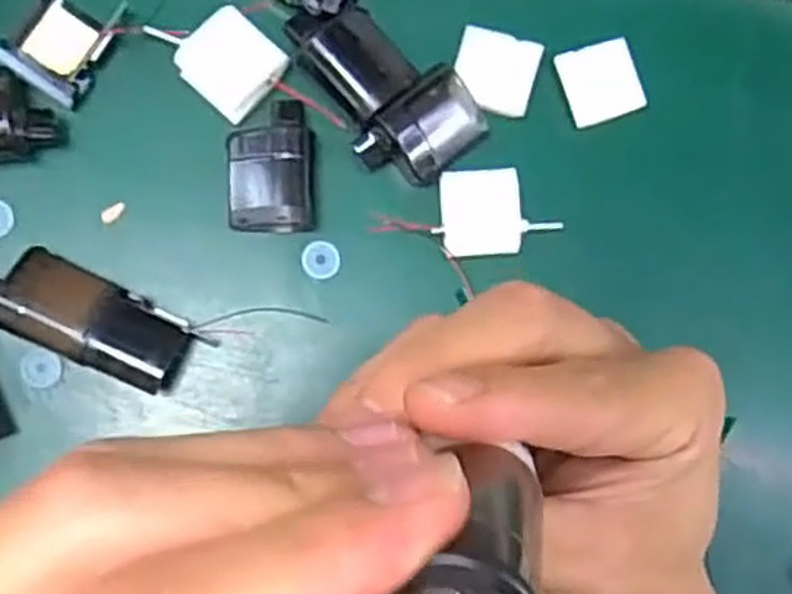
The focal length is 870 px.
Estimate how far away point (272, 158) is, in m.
0.372
